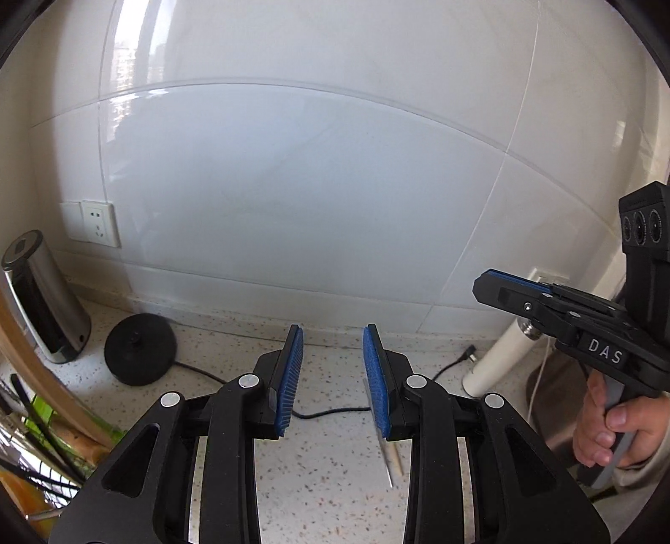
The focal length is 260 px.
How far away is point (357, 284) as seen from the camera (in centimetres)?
42.5

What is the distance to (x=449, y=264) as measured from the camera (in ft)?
1.339

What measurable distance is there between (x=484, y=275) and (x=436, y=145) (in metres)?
0.221

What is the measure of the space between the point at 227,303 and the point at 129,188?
0.879ft

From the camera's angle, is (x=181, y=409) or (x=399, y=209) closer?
(x=181, y=409)

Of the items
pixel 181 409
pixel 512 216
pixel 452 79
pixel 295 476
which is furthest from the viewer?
pixel 512 216

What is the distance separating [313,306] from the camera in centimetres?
45.4

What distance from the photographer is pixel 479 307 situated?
1.581ft

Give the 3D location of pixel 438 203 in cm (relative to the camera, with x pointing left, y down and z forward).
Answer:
(-14.7, -9.6, 34.1)

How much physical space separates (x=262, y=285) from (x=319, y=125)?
0.869 ft

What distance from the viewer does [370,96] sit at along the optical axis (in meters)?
0.251

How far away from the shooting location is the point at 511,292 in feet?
0.423

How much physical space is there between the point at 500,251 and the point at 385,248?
0.218m

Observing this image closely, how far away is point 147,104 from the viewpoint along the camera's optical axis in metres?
0.222

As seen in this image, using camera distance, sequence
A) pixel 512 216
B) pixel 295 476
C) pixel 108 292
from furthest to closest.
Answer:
pixel 108 292 → pixel 512 216 → pixel 295 476

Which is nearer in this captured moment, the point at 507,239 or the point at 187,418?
the point at 187,418

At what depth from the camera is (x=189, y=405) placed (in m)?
0.066

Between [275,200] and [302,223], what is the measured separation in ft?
0.167

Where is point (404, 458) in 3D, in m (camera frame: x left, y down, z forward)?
(-0.117, 0.307, 0.339)

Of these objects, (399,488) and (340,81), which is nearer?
(340,81)

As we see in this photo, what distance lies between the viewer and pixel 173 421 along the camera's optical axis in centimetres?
5.5

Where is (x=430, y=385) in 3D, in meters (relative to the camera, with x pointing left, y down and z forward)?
(-0.031, 0.036, 0.074)

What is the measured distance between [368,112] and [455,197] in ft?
0.557
